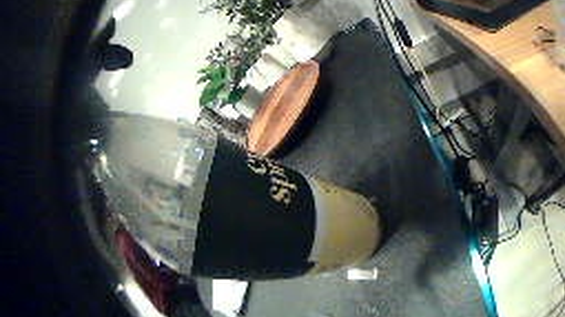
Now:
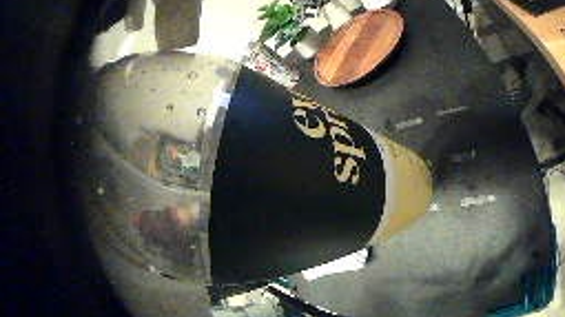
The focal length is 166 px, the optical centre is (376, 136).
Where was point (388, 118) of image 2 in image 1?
hidden
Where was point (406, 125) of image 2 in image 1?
hidden
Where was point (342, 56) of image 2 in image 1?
[267, 116]
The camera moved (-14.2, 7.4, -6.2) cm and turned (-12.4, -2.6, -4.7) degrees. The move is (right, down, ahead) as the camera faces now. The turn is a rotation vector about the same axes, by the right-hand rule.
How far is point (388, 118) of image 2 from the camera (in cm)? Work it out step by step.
Same point in image 1: hidden, so can't triangulate
Depth by eye ≈ 30.9 cm
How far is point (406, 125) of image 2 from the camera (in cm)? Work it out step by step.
Same point in image 1: hidden, so can't triangulate
Depth by eye ≈ 28.7 cm
